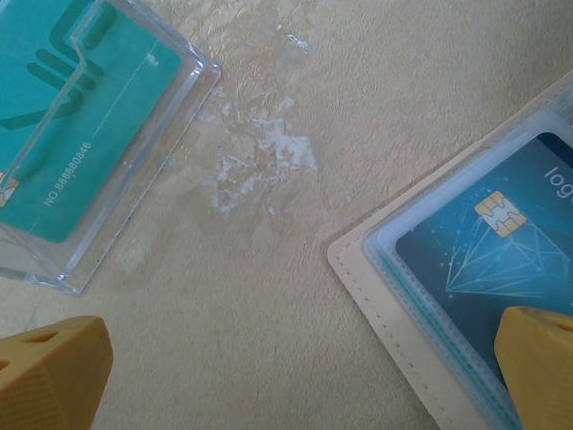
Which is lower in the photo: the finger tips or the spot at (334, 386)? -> the spot at (334, 386)
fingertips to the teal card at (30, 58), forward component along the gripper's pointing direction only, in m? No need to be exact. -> 0.07 metres
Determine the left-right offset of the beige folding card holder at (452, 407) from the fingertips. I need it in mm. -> right 40 millimetres
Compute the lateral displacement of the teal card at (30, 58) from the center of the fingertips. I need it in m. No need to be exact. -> left 0.09 metres
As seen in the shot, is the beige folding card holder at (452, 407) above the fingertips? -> no
